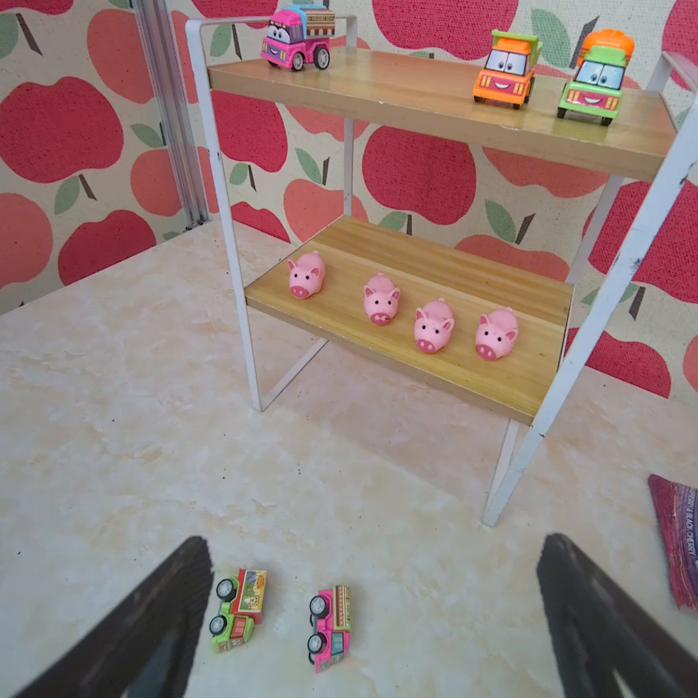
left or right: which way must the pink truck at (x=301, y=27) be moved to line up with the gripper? right
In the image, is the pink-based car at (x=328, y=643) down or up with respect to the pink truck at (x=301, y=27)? down
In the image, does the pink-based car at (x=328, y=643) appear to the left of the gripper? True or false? true
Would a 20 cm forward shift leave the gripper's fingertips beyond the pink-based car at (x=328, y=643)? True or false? true
